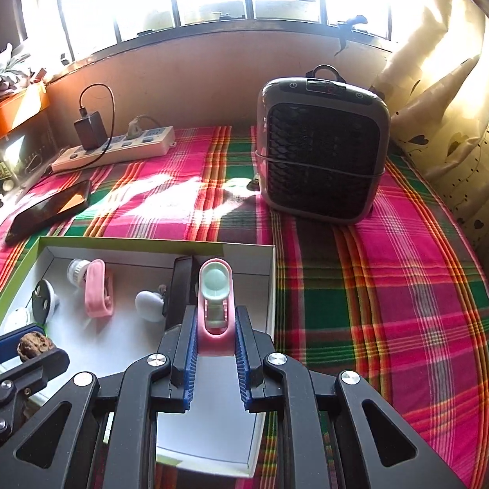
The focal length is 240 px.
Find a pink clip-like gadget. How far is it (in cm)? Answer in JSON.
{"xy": [215, 293], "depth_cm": 11.7}
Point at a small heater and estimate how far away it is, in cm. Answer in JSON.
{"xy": [322, 133], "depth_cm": 15.9}
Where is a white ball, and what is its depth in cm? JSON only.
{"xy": [148, 303], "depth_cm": 16.4}
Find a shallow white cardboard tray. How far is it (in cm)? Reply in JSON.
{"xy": [215, 437], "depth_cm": 11.7}
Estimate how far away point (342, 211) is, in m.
0.198
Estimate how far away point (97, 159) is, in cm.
37.2
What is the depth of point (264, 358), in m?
0.080
